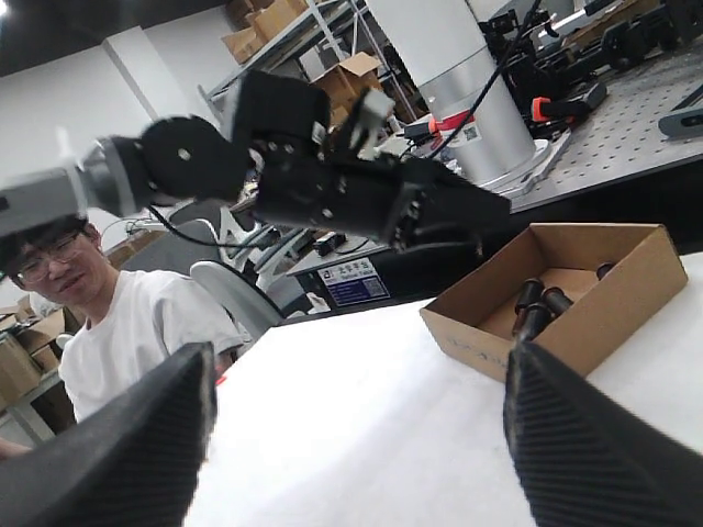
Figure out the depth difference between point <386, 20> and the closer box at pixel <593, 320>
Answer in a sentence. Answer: The difference in camera distance, point <386, 20> minus the box at pixel <593, 320>, is 0.226 metres.
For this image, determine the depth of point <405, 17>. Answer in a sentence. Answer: From where the picture was taken, point <405, 17> is about 0.587 metres away.
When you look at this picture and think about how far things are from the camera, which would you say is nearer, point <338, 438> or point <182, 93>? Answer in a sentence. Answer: Measured from the camera, the closer of point <338, 438> and point <182, 93> is point <338, 438>.
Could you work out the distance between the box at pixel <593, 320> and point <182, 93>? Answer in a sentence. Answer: A straight line from the box at pixel <593, 320> to point <182, 93> would be 4.557 metres long.
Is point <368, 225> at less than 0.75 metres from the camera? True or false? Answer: True
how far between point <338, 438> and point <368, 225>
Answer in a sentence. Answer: The distance separating point <338, 438> and point <368, 225> is roughly 0.202 metres.
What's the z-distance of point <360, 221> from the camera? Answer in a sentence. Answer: Point <360, 221> lies at roughly 0.383 metres from the camera.
